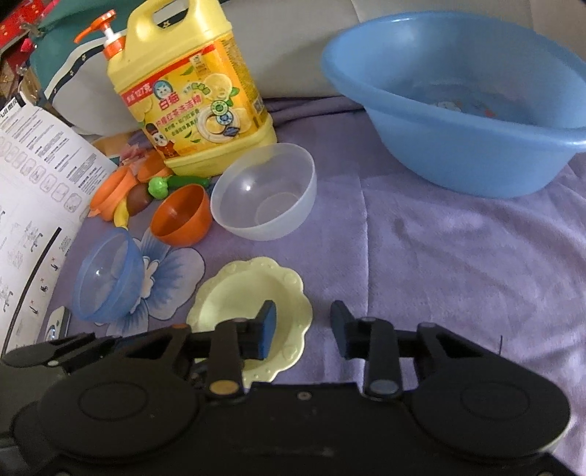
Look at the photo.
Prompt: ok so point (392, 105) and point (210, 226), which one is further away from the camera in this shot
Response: point (210, 226)

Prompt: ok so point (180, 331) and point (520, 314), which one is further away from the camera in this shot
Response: point (520, 314)

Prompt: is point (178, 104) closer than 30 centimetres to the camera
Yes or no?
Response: yes

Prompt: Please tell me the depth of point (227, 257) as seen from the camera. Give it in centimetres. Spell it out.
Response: twenty-three centimetres

